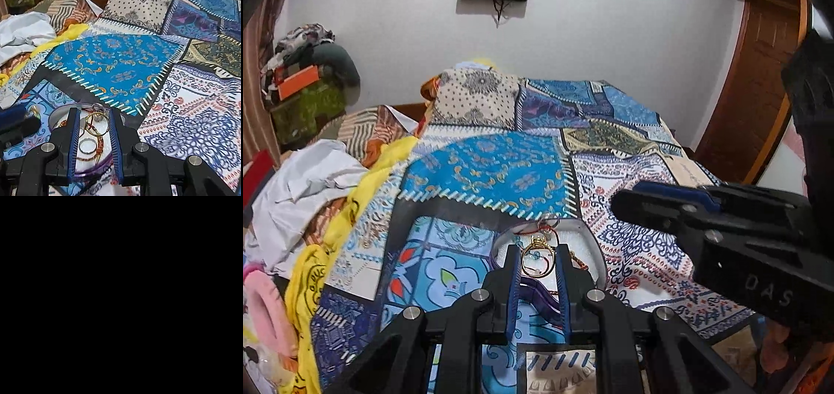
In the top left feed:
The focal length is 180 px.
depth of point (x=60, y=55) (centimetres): 32.5
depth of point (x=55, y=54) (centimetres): 32.7
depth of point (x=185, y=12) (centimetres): 53.3
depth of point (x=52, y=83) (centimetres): 28.1
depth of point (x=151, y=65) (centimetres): 32.3
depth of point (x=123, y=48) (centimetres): 35.3
